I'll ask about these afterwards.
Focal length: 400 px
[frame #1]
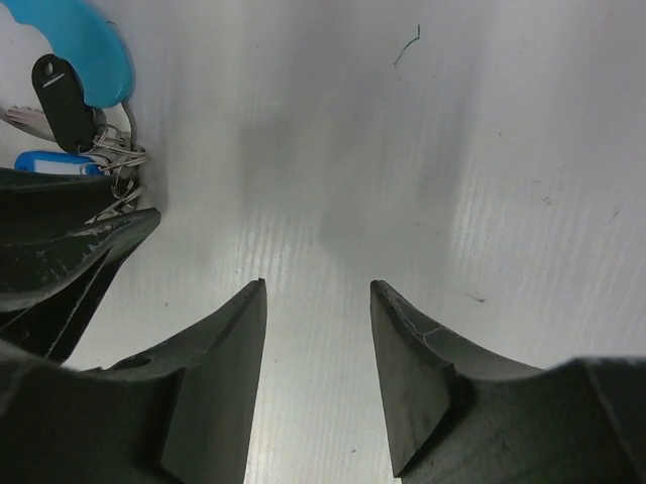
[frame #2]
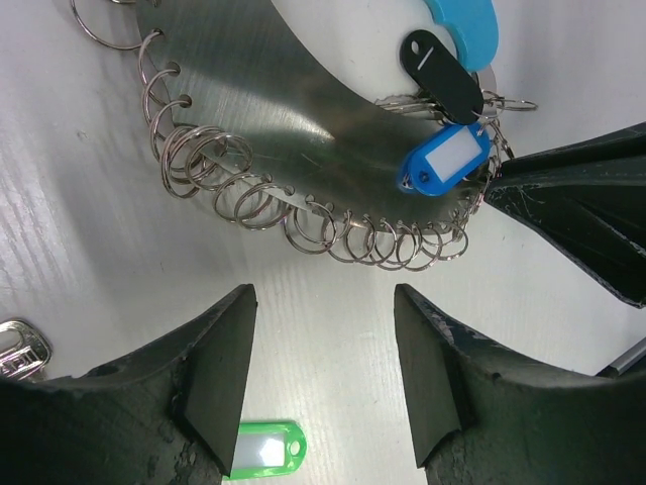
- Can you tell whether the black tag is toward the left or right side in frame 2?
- right
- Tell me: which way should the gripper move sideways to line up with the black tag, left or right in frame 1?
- left
